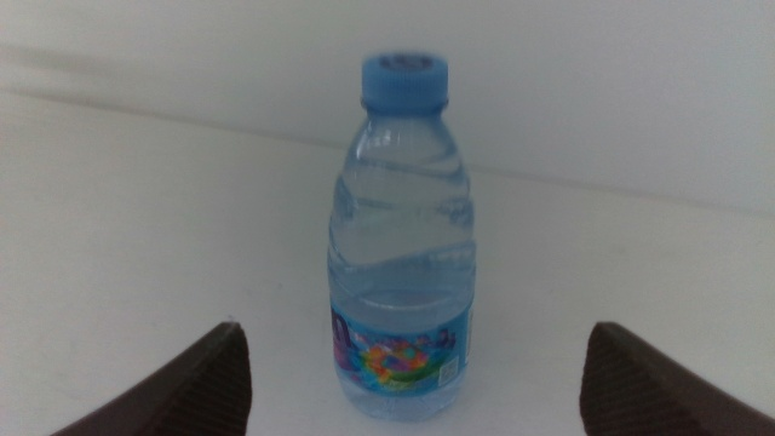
Measured only along the gripper's pointing direction, how far away from the fingertips is the bottle at <402, 242>?
Answer: About 90 mm.
